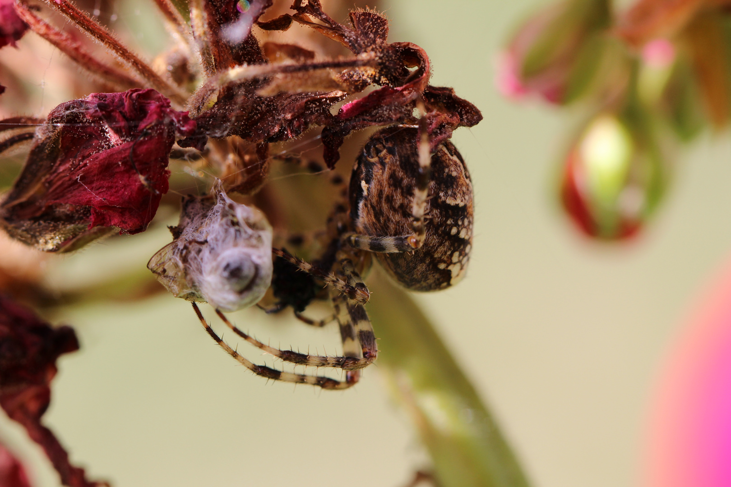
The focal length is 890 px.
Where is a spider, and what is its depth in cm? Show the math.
Pixel: (386, 228)
Opposite edges: (267, 377), (456, 149)
Size in pixels = √((456 − 267)² + (377 − 149)²) = 296 px
Physical size ≈ 1.9 cm
Distance from the camera = focal length × physical size ÷ size in pixels = 890 × 1.9 ÷ 296 = 5.7 cm
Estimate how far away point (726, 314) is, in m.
0.079
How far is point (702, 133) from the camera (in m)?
0.071
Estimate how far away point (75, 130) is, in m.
0.047
